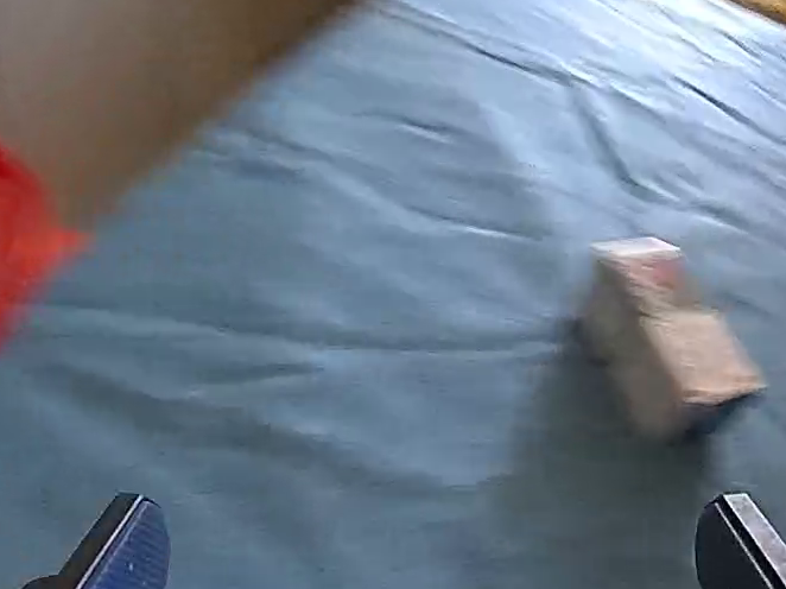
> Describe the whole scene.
A wrinkled blue cloth covers most of the view, with a pale, box-like object resting on it toward the right and casting a shadow. A blurred brownish shape fills the upper left corner, with something bright red at the left edge. The tips of two dark gripper fingers poke in at the bottom left and bottom right.
> What's the actual width across the thing near x=663, y=342 (centimetres)? No need to be exact. Format: JSON
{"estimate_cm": 5}
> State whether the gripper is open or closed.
The gripper is open, with its two fingers spread wide apart.
> the depth at the thing near x=663, y=342 (centimetres)? No need to be exact. Format: JSON
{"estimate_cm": 26}
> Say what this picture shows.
A blurry view from above a wrinkled blue cloth shows a pale, blocky object on the right, a brownish shape with a bright red patch at the upper left, and two gripper fingers at the bottom.
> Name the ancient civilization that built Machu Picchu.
The Inca civilization built Machu Picchu.
